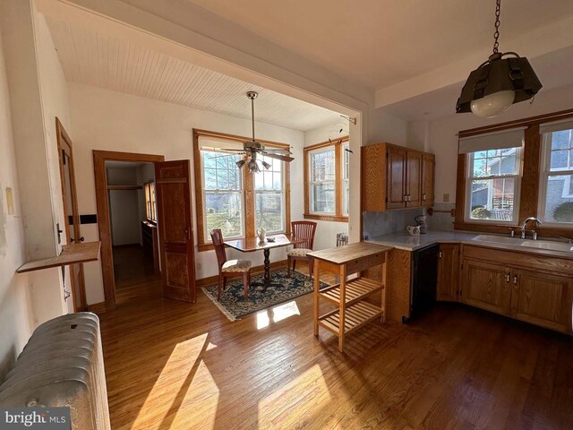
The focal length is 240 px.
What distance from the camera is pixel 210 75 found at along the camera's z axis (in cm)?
282

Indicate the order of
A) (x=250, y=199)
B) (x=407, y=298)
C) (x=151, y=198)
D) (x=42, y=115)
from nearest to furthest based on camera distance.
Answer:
(x=42, y=115), (x=407, y=298), (x=250, y=199), (x=151, y=198)

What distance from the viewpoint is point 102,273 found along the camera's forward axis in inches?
126

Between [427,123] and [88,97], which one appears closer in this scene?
[88,97]

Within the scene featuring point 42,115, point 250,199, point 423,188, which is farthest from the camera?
point 250,199

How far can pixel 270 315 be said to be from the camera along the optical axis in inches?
117

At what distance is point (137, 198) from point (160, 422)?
7.31 m

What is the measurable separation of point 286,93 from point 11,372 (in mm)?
2603

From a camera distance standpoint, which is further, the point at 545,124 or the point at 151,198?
the point at 151,198

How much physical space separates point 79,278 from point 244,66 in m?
3.10

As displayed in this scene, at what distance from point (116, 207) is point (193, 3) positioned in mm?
7354

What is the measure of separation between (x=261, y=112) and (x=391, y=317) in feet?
11.9

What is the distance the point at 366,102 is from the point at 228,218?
9.47ft

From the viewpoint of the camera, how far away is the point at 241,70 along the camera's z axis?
2.01 metres

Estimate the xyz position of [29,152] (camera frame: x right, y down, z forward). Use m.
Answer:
(-1.33, -0.32, 1.24)

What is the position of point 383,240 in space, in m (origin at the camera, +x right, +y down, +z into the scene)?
(1.23, 0.32, 3.04)

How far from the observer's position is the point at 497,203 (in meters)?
3.23

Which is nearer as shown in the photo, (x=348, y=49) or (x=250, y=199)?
(x=348, y=49)

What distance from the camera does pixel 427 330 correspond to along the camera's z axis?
2598 millimetres

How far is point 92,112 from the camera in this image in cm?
307

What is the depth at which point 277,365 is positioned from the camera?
82.5 inches

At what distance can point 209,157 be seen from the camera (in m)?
4.11

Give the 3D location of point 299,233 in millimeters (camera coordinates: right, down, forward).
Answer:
(264, 373, 4867)
